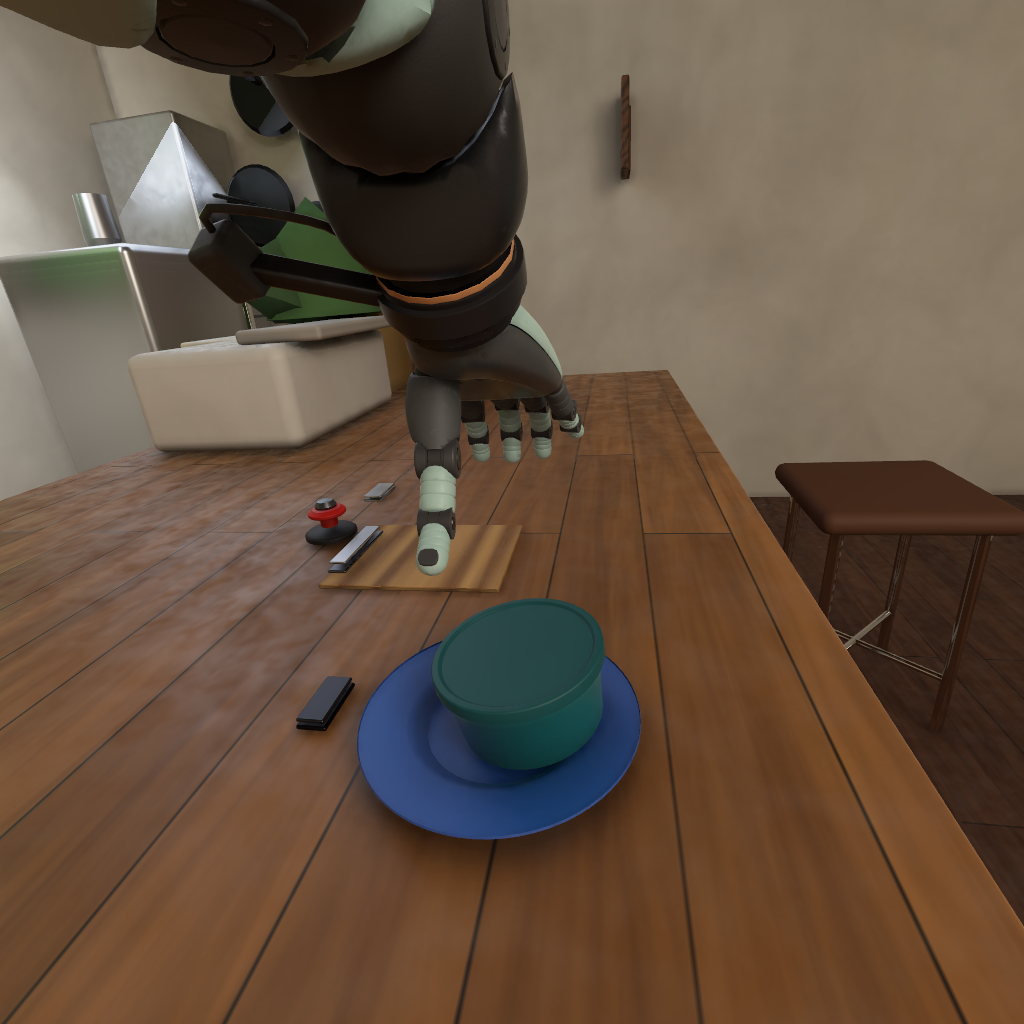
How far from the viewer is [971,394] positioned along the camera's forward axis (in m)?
2.778

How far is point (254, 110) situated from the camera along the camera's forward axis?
2.707 metres

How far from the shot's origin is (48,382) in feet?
7.816

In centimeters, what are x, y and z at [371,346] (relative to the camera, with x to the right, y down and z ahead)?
(-38.7, -45.6, 148.1)

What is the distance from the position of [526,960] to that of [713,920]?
3.53 inches

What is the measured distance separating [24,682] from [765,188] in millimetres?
3186

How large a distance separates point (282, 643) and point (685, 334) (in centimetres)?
287.8

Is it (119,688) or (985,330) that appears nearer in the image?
(119,688)

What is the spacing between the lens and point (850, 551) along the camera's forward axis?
8.146 ft

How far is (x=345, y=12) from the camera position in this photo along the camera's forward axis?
0.330 feet

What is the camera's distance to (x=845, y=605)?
2091mm

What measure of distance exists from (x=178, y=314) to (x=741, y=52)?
2.764m

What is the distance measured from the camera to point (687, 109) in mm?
2527

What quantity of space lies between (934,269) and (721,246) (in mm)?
1007

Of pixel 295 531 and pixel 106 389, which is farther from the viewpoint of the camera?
pixel 106 389

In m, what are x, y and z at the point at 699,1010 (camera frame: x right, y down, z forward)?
(0.078, 0.207, 0.223)

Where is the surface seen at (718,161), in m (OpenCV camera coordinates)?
(0.993, -1.685, 2.584)

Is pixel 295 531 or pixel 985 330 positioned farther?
pixel 985 330

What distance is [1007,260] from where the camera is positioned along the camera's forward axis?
8.331 ft

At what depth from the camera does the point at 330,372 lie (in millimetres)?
1266

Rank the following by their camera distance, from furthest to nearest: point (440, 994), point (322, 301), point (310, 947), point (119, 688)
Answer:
point (322, 301)
point (119, 688)
point (310, 947)
point (440, 994)

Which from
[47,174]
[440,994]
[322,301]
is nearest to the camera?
[440,994]

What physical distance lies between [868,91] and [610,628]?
3.134 meters
